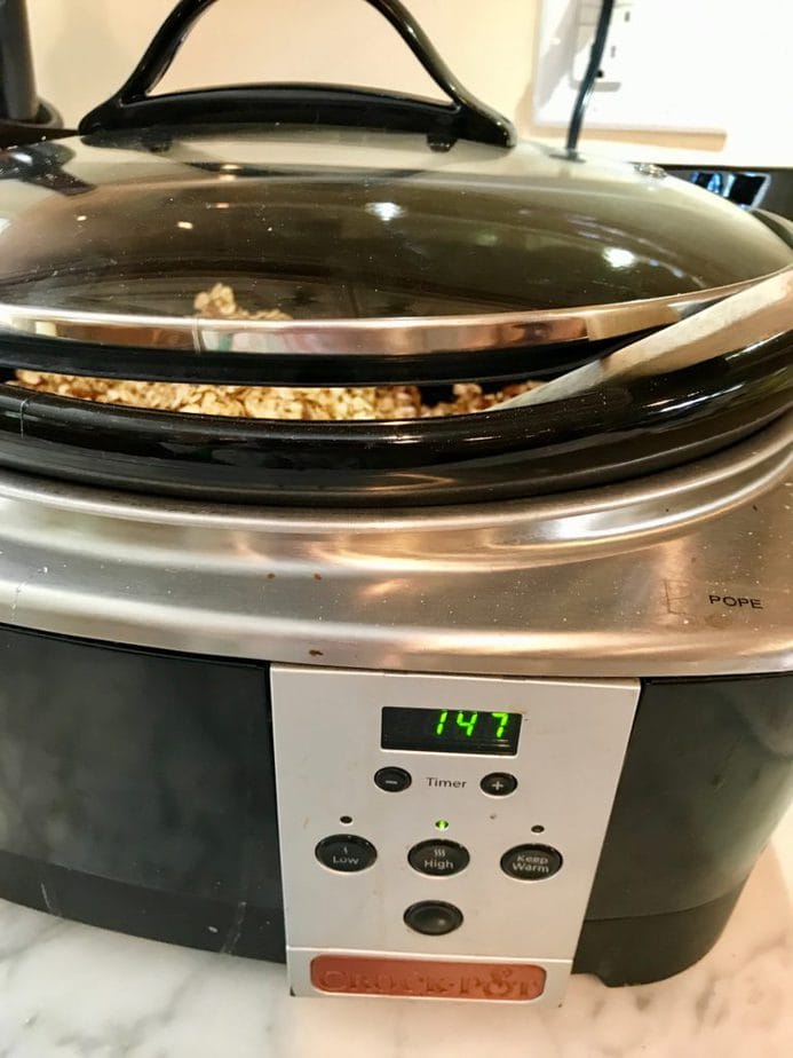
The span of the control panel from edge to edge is 0.101 m.
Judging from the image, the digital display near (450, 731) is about 0.033 m long.
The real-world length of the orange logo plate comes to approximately 0.065 m.
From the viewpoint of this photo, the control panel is 0.353 m away.
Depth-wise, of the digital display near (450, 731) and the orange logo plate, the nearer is the digital display.
